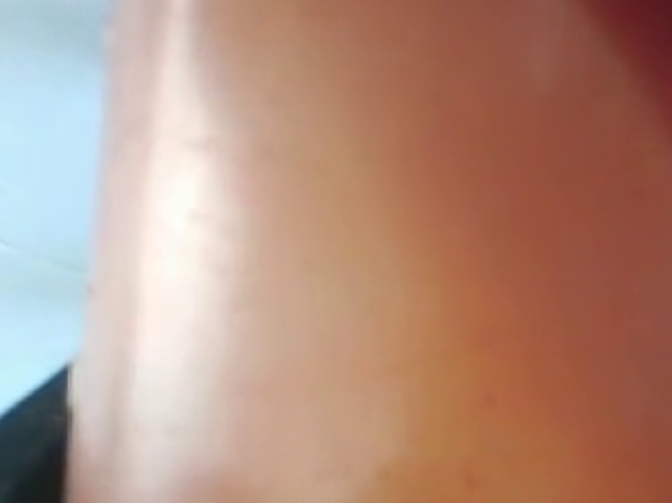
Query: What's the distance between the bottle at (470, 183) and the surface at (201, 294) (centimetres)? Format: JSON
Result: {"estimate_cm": 2.1}
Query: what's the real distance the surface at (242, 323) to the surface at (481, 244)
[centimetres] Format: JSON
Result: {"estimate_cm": 1.8}
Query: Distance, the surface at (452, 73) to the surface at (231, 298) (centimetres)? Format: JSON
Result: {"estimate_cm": 2.3}
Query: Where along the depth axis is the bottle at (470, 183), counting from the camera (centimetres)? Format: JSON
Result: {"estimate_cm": 7.5}
